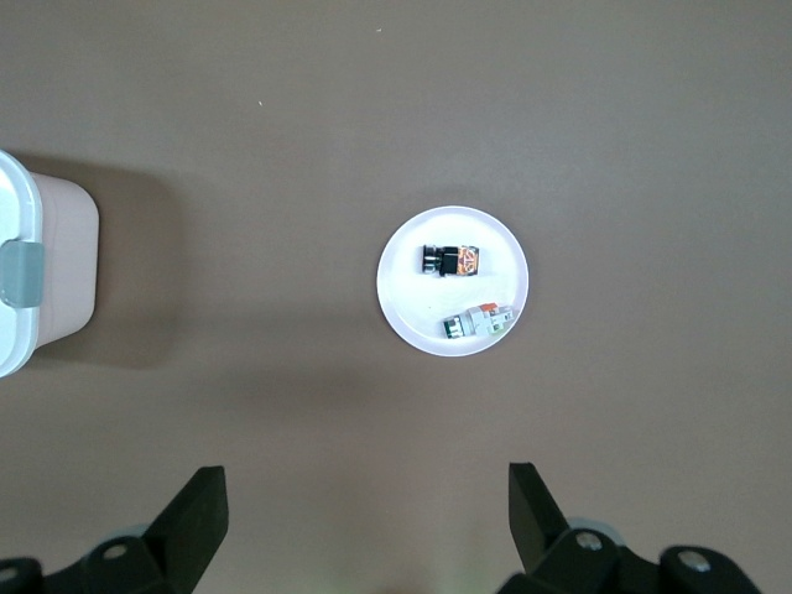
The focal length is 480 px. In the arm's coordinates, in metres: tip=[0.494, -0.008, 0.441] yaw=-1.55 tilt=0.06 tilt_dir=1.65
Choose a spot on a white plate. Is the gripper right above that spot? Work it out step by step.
White plate: pixel (416, 300)
Spot straight below the gripper: (409, 304)
Offset right in the picture ≈ 0.009 m
Offset up in the picture ≈ 0.005 m
Picture right, in the arm's axes = (cos(yaw), sin(yaw)) = (cos(-1.55), sin(-1.55)) = (0.021, -1.000)
Picture up, in the arm's axes = (-sin(yaw), cos(yaw)) = (1.000, 0.021)
Move = offset right * picture right + offset up * picture up = 0.009 * (0.021, -1.000) + 0.005 * (1.000, 0.021) = (0.005, -0.009) m
Goal = tip + move = (0.494, -0.008) + (0.005, -0.009) = (0.499, -0.017) m
Length of the move = sqrt(0.005^2 + (-0.009)^2) = 0.010 m
Lined up (within 0.02 m)? 0.010 < 0.02, so yes
